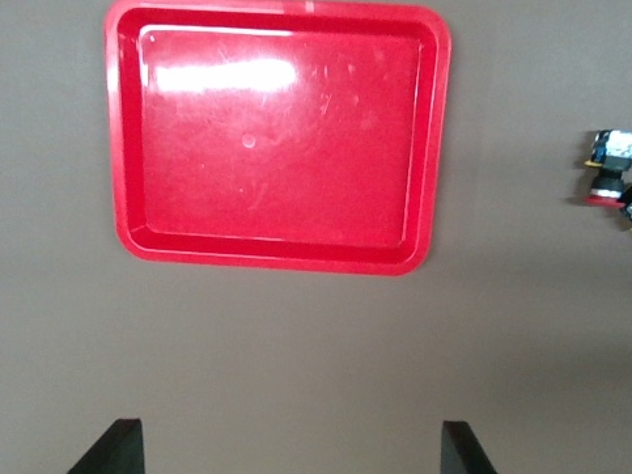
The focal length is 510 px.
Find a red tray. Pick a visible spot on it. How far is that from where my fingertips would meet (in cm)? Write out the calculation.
Where the fingertips would meet: pixel (292, 451), depth ≈ 16.4 cm
Red tray: pixel (283, 130), depth ≈ 53.2 cm
Forward = object depth − fingertip depth = 53.2 − 16.4 = 36.8 cm
Right of the fingertips ≈ -3.3 cm
Down from the fingertips ≈ -19.8 cm
Total distance = √(forward² + right² + down²) = √(36.8² + (-3.3)² + (-19.8)²) = 41.9 cm
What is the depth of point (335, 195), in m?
0.55
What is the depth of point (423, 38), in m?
0.49
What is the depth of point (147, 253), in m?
0.55
